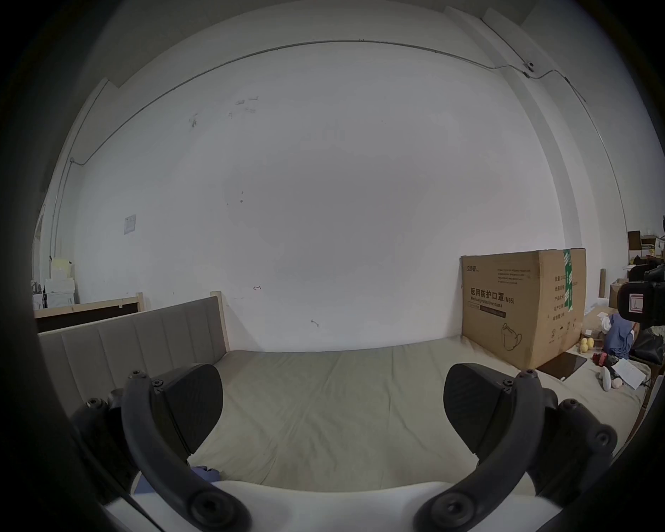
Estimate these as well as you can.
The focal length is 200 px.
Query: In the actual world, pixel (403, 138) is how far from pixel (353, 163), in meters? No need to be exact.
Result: 0.41
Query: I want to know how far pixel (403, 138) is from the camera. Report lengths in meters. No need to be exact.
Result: 1.11
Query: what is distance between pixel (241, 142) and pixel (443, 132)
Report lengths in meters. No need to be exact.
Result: 1.45
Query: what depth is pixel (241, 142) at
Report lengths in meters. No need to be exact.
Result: 1.15
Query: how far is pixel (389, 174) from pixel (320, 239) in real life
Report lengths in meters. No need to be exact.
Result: 0.58
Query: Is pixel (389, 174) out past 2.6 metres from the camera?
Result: no
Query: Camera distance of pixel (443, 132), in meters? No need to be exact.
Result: 1.10
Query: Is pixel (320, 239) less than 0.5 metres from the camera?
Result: no
